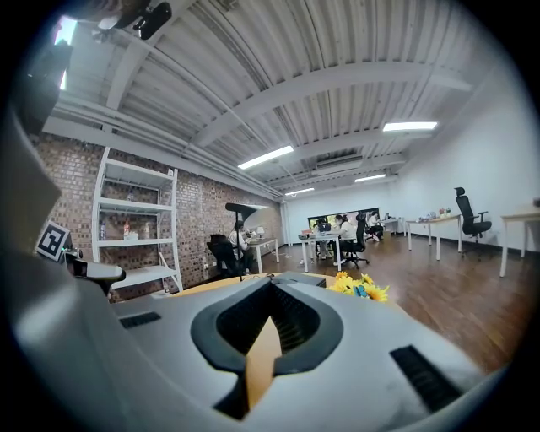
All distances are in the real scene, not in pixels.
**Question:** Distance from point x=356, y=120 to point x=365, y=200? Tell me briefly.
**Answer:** It comes to 11.3 feet.

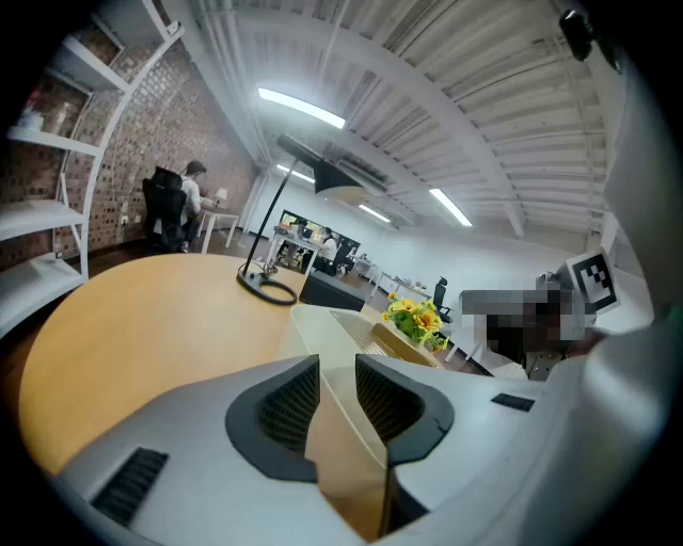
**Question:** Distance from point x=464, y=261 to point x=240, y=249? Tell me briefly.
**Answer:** It comes to 17.3 feet.

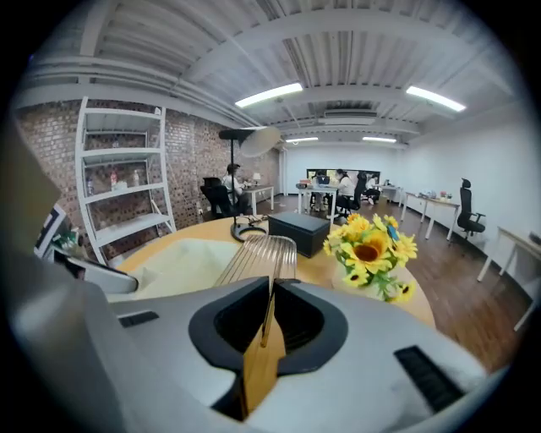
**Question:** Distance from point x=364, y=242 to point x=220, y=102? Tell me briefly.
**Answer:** It comes to 10.9 feet.

